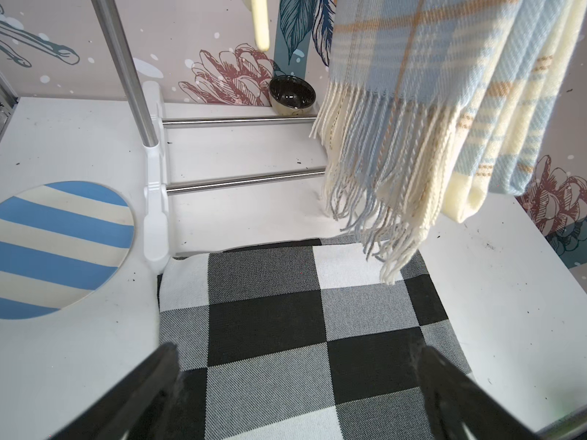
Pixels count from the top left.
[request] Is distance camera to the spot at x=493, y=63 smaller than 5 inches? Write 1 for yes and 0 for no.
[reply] 0
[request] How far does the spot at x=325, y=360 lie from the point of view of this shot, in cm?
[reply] 35.6
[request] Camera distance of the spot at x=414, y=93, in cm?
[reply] 20.9
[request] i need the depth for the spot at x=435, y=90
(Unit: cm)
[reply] 19.0
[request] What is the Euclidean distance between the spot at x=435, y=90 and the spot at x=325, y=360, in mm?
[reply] 336
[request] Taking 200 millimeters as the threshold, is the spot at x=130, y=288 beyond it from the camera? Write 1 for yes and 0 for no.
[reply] 1
